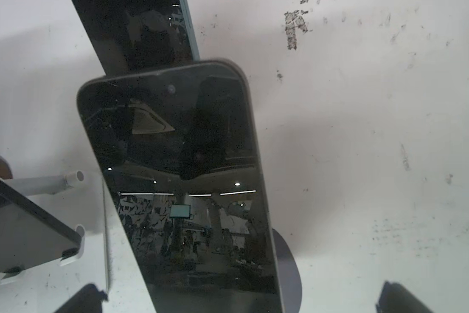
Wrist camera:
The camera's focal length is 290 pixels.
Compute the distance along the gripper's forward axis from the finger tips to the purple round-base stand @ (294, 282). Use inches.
roughly 3.4 in
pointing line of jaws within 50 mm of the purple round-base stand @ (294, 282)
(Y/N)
N
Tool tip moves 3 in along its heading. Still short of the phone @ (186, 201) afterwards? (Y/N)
N
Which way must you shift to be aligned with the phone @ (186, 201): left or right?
left
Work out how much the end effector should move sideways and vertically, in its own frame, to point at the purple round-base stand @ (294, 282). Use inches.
1.6 in to the right, 4.2 in down
